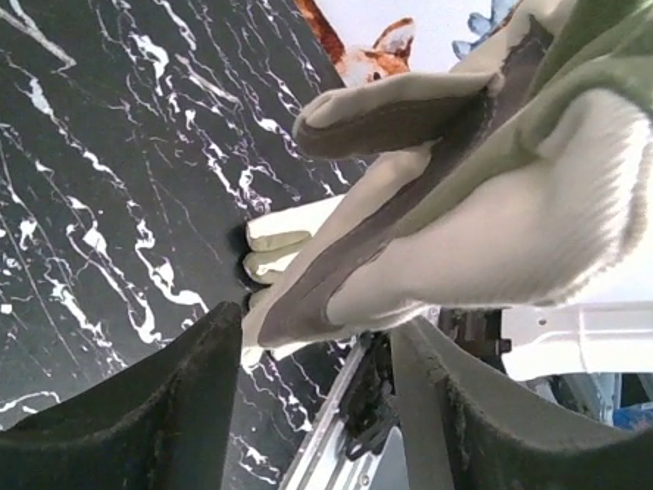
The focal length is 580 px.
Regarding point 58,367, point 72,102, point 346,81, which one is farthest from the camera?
point 346,81

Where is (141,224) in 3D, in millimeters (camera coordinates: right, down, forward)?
(-144, -16, 449)

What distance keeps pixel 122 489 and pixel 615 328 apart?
501 millimetres

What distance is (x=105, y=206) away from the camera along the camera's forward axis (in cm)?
42.8

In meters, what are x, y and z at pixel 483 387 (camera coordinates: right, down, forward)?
(0.025, 0.022, 0.090)

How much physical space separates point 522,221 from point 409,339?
1.85 inches

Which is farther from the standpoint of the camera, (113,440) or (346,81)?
(346,81)

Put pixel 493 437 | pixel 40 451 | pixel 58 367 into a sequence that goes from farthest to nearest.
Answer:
pixel 58 367
pixel 493 437
pixel 40 451

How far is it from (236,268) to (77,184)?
0.505 feet

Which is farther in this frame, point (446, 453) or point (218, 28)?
point (218, 28)

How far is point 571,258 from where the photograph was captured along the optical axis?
82 millimetres

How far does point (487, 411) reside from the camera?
7.9 cm

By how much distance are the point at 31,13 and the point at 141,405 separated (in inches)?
17.25

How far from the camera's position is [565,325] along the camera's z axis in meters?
0.507

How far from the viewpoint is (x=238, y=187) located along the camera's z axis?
54.2 cm

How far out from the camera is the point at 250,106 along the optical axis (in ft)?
1.922

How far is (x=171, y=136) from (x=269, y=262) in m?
0.140

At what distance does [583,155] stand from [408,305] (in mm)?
41

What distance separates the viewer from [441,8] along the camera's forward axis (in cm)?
70.6

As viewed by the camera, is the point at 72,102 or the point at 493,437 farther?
the point at 72,102

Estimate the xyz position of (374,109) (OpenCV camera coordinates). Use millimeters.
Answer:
(11, -30, 130)

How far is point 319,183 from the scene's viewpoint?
2.099 feet

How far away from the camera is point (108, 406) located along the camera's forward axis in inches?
3.14
